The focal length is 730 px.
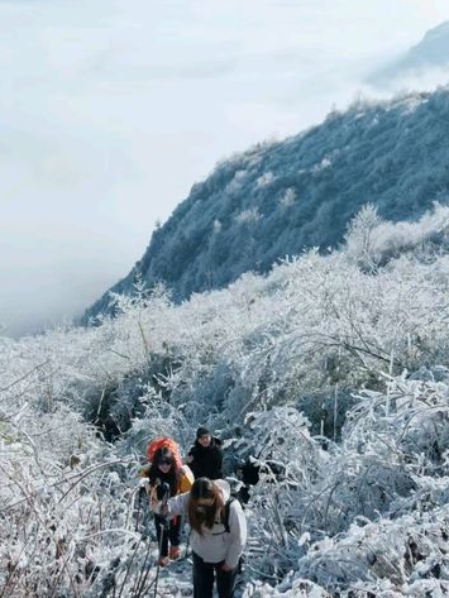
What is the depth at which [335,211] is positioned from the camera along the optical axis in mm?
41652

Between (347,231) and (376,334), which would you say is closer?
(376,334)

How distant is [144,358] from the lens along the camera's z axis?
16.3m

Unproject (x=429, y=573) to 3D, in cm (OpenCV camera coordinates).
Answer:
(119, 161, 453)

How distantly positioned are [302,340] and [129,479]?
349cm

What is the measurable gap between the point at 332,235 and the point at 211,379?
2744 cm

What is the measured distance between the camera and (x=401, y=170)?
42223mm

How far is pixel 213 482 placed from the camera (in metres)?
5.85

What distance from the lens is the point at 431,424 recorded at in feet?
21.7

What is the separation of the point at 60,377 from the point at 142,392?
2028mm

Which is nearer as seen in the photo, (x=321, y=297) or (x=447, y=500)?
(x=447, y=500)

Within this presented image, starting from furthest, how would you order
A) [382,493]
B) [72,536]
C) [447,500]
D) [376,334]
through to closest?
[376,334] → [382,493] → [447,500] → [72,536]

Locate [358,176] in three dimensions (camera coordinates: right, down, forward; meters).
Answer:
(7.84, -7.27, 43.88)

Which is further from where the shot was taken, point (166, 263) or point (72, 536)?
point (166, 263)

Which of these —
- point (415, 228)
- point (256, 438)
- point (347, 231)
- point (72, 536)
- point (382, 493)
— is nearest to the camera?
point (72, 536)

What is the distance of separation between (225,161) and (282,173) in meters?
8.35

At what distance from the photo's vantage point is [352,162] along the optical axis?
45575 millimetres

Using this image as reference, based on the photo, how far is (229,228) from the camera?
149 ft

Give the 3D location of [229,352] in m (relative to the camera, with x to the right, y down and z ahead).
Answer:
(0.08, 0.99, 13.93)

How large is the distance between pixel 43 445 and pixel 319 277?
583 cm

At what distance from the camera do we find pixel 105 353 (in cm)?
1759

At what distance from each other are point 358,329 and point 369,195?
3205cm

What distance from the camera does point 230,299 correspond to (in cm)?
2144
